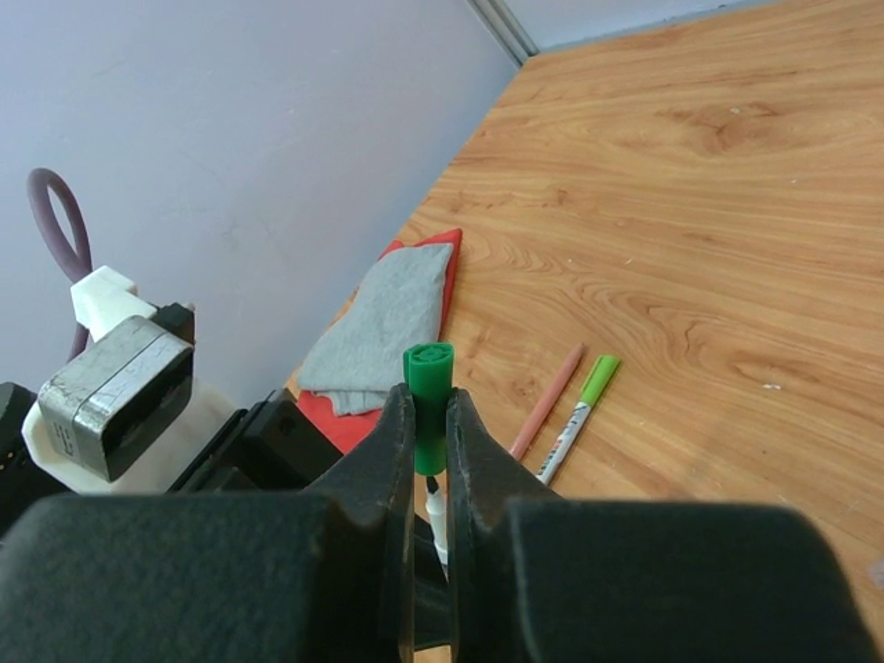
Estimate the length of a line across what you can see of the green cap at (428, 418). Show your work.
Physical size ≈ 3.4 cm
Opposite edges: (428, 344), (428, 475)
Apparent size = 475 − 344 = 131 px
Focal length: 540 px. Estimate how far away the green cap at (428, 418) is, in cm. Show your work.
Depth = focal length × physical size ÷ apparent size = 540 × 3.4 ÷ 131 = 14.0 cm
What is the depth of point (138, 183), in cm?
67.5
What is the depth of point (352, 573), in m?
0.038
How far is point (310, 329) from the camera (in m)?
0.834
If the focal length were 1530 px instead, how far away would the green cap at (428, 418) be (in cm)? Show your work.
Depth = focal length × physical size ÷ apparent size = 1530 × 3.4 ÷ 131 = 39.7 cm
